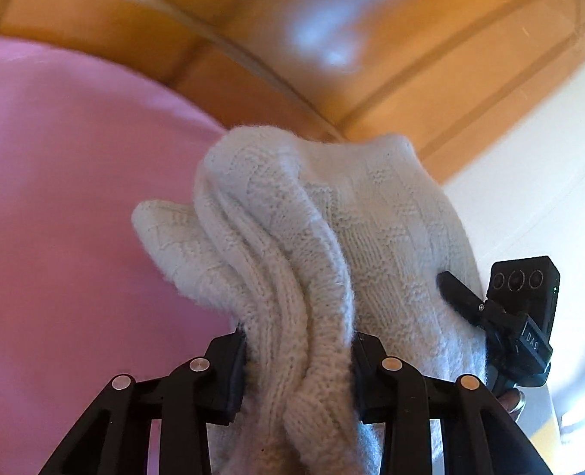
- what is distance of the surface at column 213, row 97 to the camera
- 41.3 cm
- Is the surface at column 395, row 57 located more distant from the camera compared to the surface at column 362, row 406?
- yes
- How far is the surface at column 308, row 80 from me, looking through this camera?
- 45.6 cm
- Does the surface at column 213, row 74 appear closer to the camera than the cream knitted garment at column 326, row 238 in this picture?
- no
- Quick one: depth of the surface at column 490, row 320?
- 12.7 cm
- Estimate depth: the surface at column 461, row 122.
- 72.1 cm
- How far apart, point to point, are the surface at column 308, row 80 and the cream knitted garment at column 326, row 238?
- 47.2 cm
